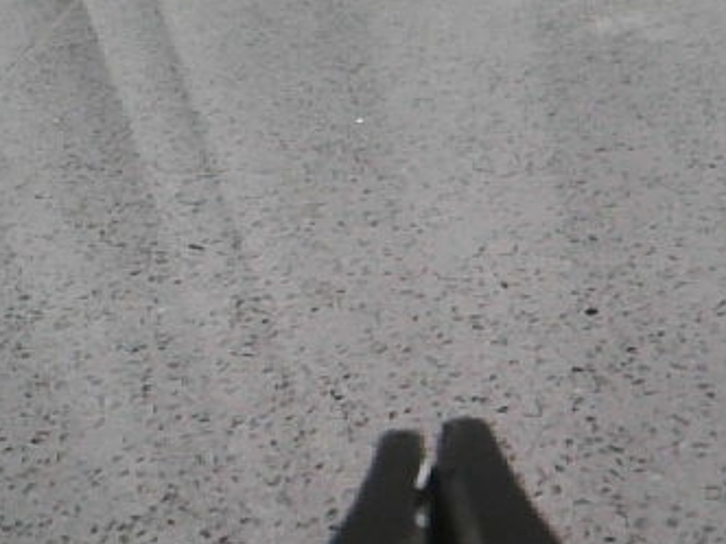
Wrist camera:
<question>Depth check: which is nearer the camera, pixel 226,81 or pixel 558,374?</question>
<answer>pixel 558,374</answer>
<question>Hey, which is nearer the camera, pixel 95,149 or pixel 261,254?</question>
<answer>pixel 261,254</answer>
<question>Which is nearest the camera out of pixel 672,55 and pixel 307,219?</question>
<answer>pixel 307,219</answer>
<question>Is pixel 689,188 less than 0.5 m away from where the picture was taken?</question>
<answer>Yes</answer>
